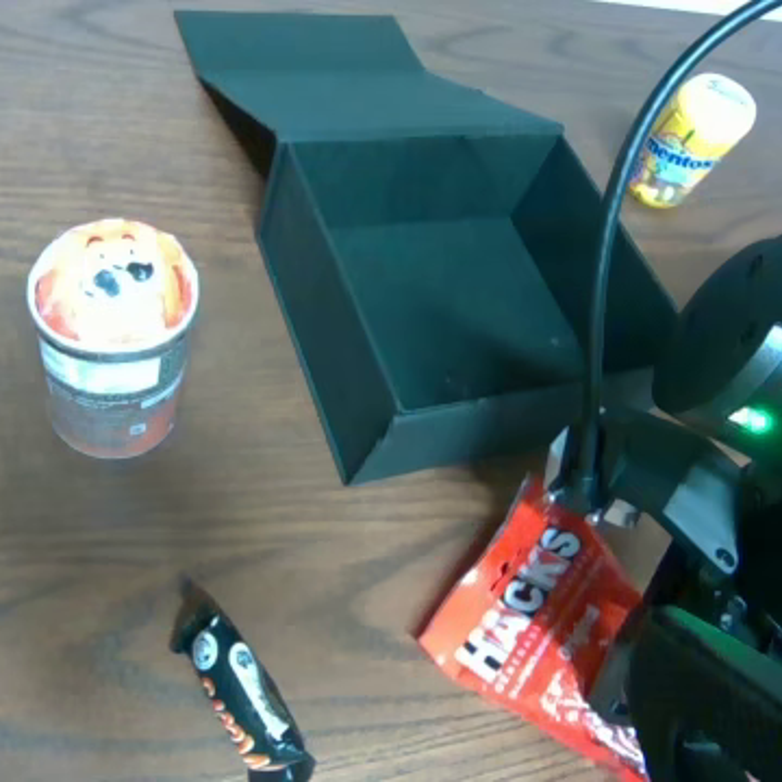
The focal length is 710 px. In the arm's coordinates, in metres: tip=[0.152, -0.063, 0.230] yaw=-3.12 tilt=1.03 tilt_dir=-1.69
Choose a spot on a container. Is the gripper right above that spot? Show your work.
Container: at (114, 279)
Spot straight below the gripper: (163, 768)
Gap right in the picture ≈ -0.047 m
Gap up in the picture ≈ 0.178 m
Picture right, in the arm's axes = (cos(yaw), sin(yaw)) = (cos(-3.12), sin(-3.12)) = (-1.000, -0.022)
Picture up, in the arm's axes = (-sin(yaw), cos(yaw)) = (0.022, -1.000)
Move = gap right * picture right + gap up * picture up = -0.047 * (-1.000, -0.022) + 0.178 * (0.022, -1.000) = (0.051, -0.177) m
New position = tip + move = (0.152, -0.063) + (0.051, -0.177) = (0.203, -0.240) m
Length of the move = sqrt(0.051^2 + (-0.177)^2) = 0.184 m
Lined up (within 0.02 m)? 0.184 >= 0.02, so no
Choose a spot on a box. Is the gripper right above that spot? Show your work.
Box: at (429, 226)
Spot straight below the gripper: (163, 768)
Gap right in the picture ≈ 0.146 m
Gap up in the picture ≈ 0.339 m
Picture right, in the arm's axes = (cos(yaw), sin(yaw)) = (cos(-3.12), sin(-3.12)) = (-1.000, -0.022)
Picture up, in the arm's axes = (-sin(yaw), cos(yaw)) = (0.022, -1.000)
Move = gap right * picture right + gap up * picture up = 0.146 * (-1.000, -0.022) + 0.339 * (0.022, -1.000) = (-0.139, -0.342) m
New position = tip + move = (0.152, -0.063) + (-0.139, -0.342) = (0.013, -0.405) m
Length of the move = sqrt((-0.139)^2 + (-0.342)^2) = 0.369 m
Lined up (within 0.02 m)? 0.369 >= 0.02, so no
